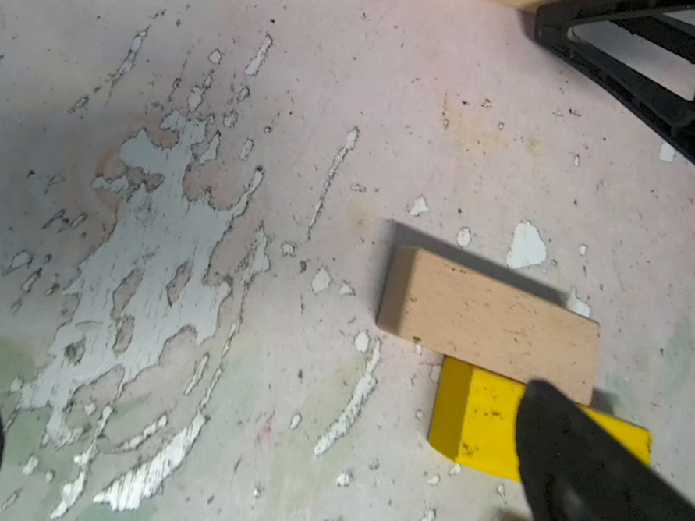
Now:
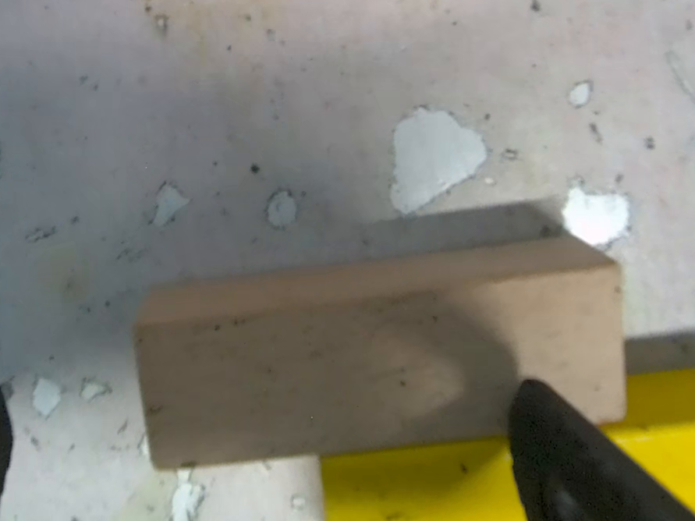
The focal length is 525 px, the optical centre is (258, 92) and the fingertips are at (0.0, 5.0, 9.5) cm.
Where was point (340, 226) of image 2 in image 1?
[484, 259]
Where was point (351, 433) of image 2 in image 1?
[489, 356]
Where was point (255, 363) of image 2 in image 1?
[462, 296]
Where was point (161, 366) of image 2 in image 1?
[424, 276]
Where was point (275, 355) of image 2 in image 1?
[471, 297]
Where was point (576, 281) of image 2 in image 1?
[585, 323]
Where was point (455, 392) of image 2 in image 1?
[533, 355]
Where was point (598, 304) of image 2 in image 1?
[590, 339]
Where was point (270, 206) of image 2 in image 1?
[459, 233]
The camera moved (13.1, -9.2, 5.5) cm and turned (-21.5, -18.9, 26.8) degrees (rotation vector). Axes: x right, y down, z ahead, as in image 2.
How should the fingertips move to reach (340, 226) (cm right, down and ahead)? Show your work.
Match in image 1: (484, 259)
Lens distortion: small
With the camera's turn undone = (484, 259) rotated by (21.5, 18.9, -26.8) degrees = (744, -117)
Disparity in x = 744 - 340 = 404 px
Pixels from centre = 744 - 258 = 486 px
Depth = (focal length × move right - pixels from centre × move ahead) / disparity = (525 × 13.1 - 486 × 5.5) / 404 = (6877.5 - 2673) / 404 = 4204.5 / 404 = 10.4 cm
Right of the camera ≈ 1.6 cm
Down from the camera ≈ 2.5 cm
Offset = (right, down, depth) - fingertips = (1.6, 2.5, 10.4) - (0.0, 5.0, 9.5) = (1.6, -2.5, 0.9) cm
Between the fingers? no
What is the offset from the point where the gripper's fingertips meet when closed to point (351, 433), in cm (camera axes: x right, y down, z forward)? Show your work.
Match in image 1: (489, 356)
Lens distortion: small
With the camera's turn undone = (489, 356) rotated by (21.5, 18.9, -26.8) degrees = (778, -13)
Disparity in y = -13 - 433 = -446 px
Pixels from centre = -13 - 92 = -105 px
Depth = (focal length × move down - pixels from centre × move ahead) / disparity = (525 × (-9.2) - (-105) × 5.5) / (-446) = (-4830 - (-577.5)) / (-446) = -4252.5 / (-446) = 9.5 cm
Right of the camera ≈ 1.7 cm
Down from the camera ≈ 5.8 cm
Offset = (right, down, depth) - fingertips = (1.7, 5.8, 9.5) - (0.0, 5.0, 9.5) = (1.7, 0.8, 0.0) cm
Between the fingers? yes
